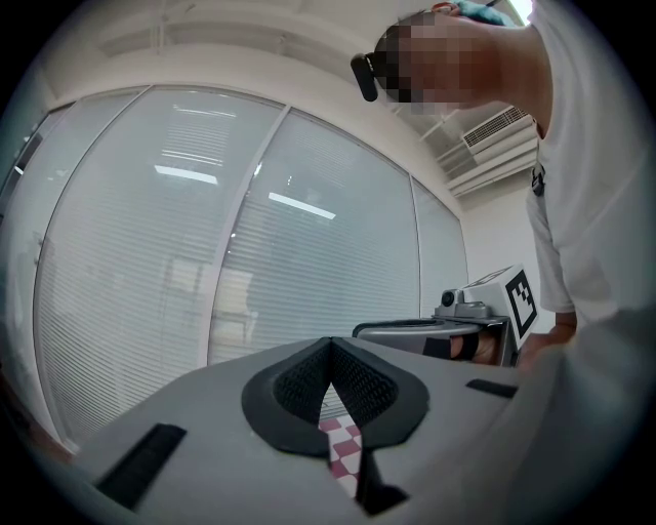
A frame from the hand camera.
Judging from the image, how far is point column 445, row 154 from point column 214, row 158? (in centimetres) 267 centimeters.
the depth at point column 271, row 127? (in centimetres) 67 centimeters.
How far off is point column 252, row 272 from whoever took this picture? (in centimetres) 52 centimeters.
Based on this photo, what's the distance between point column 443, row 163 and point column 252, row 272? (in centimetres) 281 centimeters.
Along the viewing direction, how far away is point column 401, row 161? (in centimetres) 120 centimeters.
